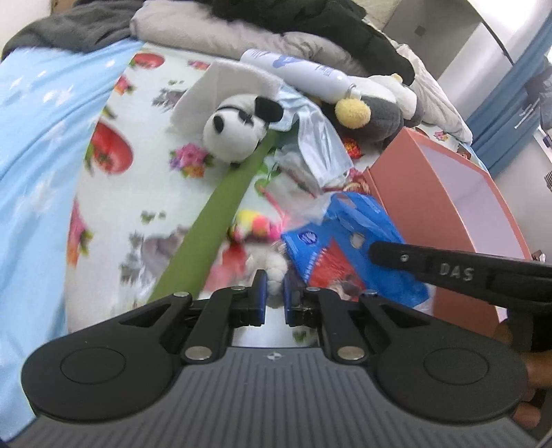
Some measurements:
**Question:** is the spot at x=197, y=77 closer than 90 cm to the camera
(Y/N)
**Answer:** Y

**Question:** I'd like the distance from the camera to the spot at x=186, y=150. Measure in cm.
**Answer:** Estimated at 30.8 cm.

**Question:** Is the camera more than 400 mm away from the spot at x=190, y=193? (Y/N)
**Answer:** N

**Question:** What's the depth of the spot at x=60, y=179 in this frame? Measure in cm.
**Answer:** Depth: 21.3 cm.

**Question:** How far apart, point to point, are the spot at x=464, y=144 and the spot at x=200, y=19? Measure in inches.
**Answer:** About 43.4 in, straight-line.

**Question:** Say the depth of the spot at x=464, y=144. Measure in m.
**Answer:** That's 0.878 m.

